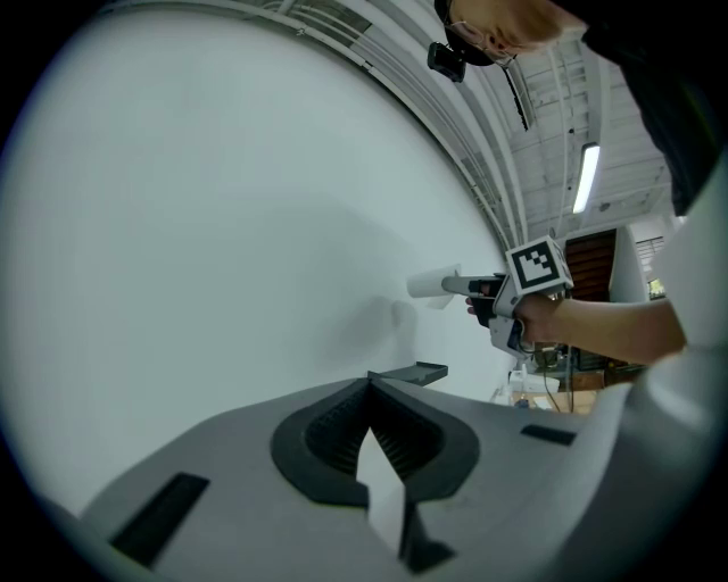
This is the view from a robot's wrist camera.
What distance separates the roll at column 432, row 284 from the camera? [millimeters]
Approx. 323 millimeters
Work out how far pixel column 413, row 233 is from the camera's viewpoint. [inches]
Approx. 19.6 inches
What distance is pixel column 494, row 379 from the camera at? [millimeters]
Approx. 1011 millimeters
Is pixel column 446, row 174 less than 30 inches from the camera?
Nope
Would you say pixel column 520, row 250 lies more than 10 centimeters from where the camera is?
Yep
